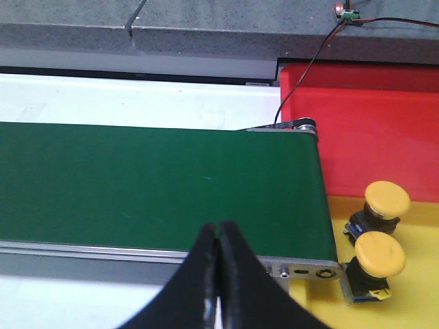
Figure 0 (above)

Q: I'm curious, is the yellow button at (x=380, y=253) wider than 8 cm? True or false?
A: false
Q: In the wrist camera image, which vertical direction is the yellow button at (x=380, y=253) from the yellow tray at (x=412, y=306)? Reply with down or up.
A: up
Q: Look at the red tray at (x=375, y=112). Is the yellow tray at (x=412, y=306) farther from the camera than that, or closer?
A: closer
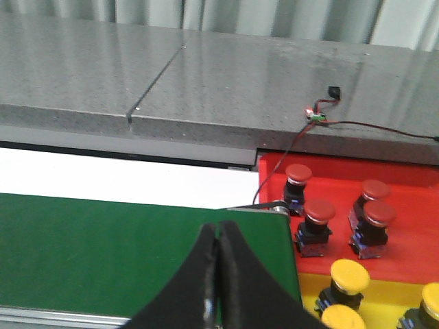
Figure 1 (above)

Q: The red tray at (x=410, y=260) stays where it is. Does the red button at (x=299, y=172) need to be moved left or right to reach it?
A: right
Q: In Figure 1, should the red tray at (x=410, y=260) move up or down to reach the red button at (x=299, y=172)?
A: up
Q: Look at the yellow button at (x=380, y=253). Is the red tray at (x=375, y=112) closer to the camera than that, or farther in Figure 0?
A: farther
